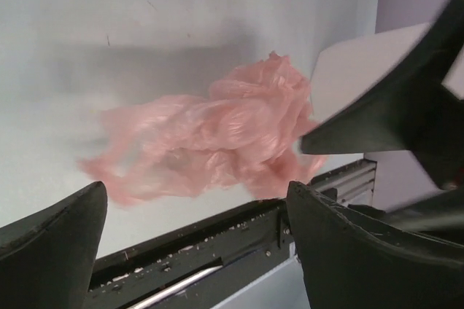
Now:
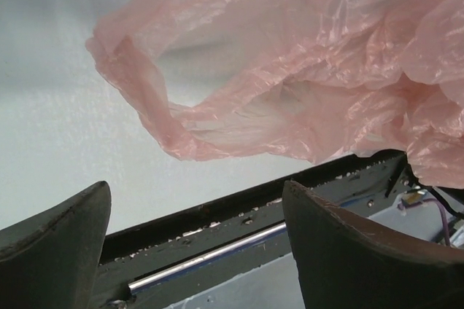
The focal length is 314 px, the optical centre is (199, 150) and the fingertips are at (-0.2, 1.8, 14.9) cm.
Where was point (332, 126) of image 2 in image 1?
[199, 174]
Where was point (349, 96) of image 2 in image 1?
[205, 155]
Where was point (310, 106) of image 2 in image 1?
[186, 164]
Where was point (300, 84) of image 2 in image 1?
[178, 151]
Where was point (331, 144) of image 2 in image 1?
[200, 185]
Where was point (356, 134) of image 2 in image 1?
[213, 177]
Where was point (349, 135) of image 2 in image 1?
[209, 178]
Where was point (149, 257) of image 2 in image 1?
[85, 304]
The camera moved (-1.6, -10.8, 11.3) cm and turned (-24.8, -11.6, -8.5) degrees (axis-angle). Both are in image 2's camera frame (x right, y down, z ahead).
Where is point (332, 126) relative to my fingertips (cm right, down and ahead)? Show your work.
In image 1: (199, 174)
Lens distortion: small
With the camera's turn undone = (199, 174) rotated by (24.8, 11.6, 8.5) degrees = (273, 37)
Disparity in y = 37 - 126 = -89 px
Pixels from centre = 37 - 150 = -113 px
Depth = (focal length * move down - pixels from centre * move ahead) / disparity = (314 * (-10.8) - (-113) * 11.3) / (-89) = (-3391.2 - (-1276.9)) / (-89) = -2114.3 / (-89) = 23.8 cm
Right of the camera = (x - centre x) * depth / focal length = (332 - 199) * 23.8 / 314 = 10.1 cm
Down from the camera = (y - centre y) * depth / focal length = (126 - 150) * 23.8 / 314 = -1.8 cm
Offset = (right, down, depth) - fingertips = (10.1, -1.8, 23.8) - (-0.2, 1.8, 14.9) = (10.3, -3.6, 8.9) cm
Between the fingers? no
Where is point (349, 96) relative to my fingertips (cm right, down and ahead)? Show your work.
In image 1: (205, 155)
Lens distortion: small
With the camera's turn undone = (205, 155) rotated by (24.8, 11.6, 8.5) degrees = (284, 15)
Disparity in y = 15 - 96 = -81 px
Pixels from centre = 15 - 150 = -135 px
Depth = (focal length * move down - pixels from centre * move ahead) / disparity = (314 * (-10.8) - (-135) * 11.3) / (-81) = (-3391.2 - (-1525.5)) / (-81) = -1865.7 / (-81) = 23.0 cm
Right of the camera = (x - centre x) * depth / focal length = (349 - 199) * 23.0 / 314 = 11.0 cm
Down from the camera = (y - centre y) * depth / focal length = (96 - 150) * 23.0 / 314 = -4.0 cm
Offset = (right, down, depth) - fingertips = (11.0, -4.0, 23.0) - (-0.2, 1.8, 14.9) = (11.2, -5.8, 8.1) cm
Between the fingers? no
